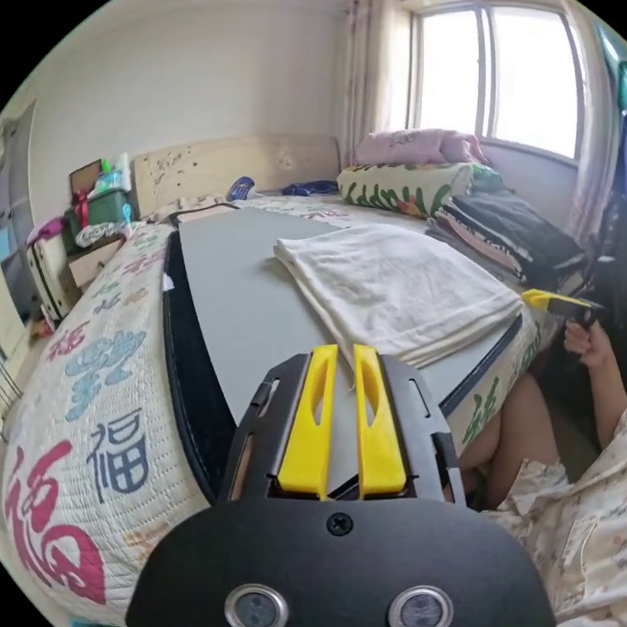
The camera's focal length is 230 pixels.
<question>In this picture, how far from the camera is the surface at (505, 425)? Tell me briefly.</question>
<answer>The surface at (505, 425) lies at roughly 16.4 inches from the camera.</answer>
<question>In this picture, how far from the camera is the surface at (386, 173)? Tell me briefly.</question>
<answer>The surface at (386, 173) lies at roughly 51.4 inches from the camera.</answer>
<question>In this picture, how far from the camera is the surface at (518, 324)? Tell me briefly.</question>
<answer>The surface at (518, 324) lies at roughly 12.2 inches from the camera.</answer>
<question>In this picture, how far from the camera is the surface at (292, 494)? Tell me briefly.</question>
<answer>The surface at (292, 494) lies at roughly 2.2 inches from the camera.</answer>
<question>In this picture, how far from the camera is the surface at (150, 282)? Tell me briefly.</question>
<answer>The surface at (150, 282) lies at roughly 21.4 inches from the camera.</answer>
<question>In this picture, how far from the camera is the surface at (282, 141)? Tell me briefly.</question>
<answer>The surface at (282, 141) lies at roughly 90.9 inches from the camera.</answer>
